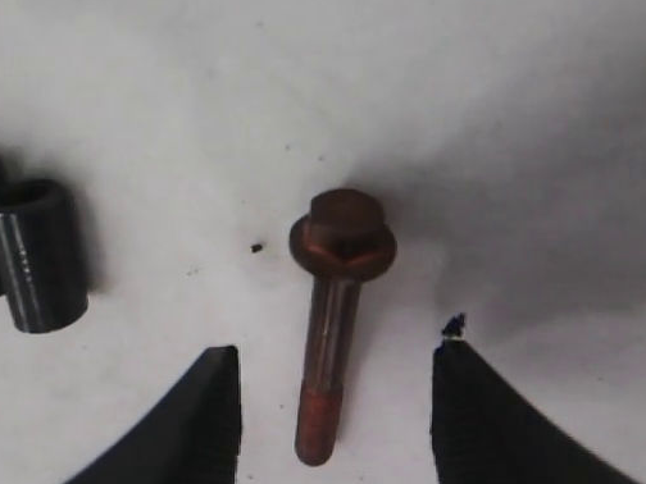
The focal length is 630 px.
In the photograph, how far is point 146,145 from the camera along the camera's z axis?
149 mm

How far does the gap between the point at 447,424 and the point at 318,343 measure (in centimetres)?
3.8

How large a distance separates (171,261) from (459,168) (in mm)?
80

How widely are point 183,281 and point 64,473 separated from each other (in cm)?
10.6

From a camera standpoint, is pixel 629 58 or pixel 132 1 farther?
pixel 132 1

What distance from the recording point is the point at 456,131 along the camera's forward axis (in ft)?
0.386

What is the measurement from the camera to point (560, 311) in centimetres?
12.5

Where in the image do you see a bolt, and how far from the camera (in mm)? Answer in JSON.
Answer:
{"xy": [335, 324], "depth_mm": 131}

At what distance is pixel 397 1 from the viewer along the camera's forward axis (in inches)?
4.39

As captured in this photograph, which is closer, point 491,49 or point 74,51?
point 491,49

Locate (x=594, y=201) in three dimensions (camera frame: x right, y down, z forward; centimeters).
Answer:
(4.9, -0.7, 11.3)

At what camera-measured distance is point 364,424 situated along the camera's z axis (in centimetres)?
15.9

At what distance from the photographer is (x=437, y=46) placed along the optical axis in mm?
112

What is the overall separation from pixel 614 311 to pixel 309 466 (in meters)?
0.082

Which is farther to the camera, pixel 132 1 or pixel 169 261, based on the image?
pixel 169 261

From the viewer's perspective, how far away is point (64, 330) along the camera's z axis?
0.191 metres

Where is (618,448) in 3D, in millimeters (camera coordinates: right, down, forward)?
(60, 42, 133)

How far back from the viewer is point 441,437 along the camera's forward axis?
11.0 centimetres
